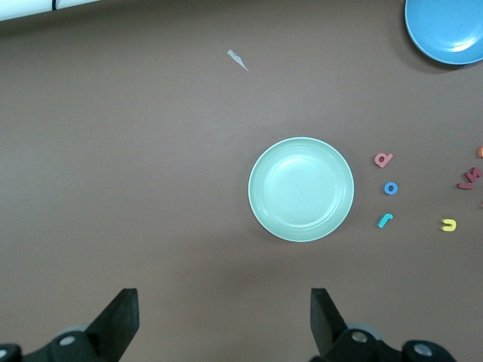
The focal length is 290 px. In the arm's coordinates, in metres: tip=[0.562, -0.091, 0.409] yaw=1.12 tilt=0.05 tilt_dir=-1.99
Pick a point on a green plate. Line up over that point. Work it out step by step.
Green plate: pixel (300, 184)
Spot straight below the gripper: (249, 198)
Error right in the image ≈ 0.099 m
Error up in the image ≈ 0.023 m
Image right, in the arm's axes = (cos(yaw), sin(yaw)) = (cos(1.12), sin(1.12)) = (0.436, 0.900)
Image up, in the arm's axes = (-sin(yaw), cos(yaw)) = (-0.900, 0.436)
Move = error right × image right + error up × image up = 0.099 × (0.436, 0.900) + 0.023 × (-0.900, 0.436) = (0.022, 0.099) m
New position = tip + move = (0.562, -0.091) + (0.022, 0.099) = (0.584, 0.008) m
Length of the move = √(0.022² + 0.099²) = 0.101 m
Already lined up (within 0.02 m)? 0.101 ≥ 0.02, so no
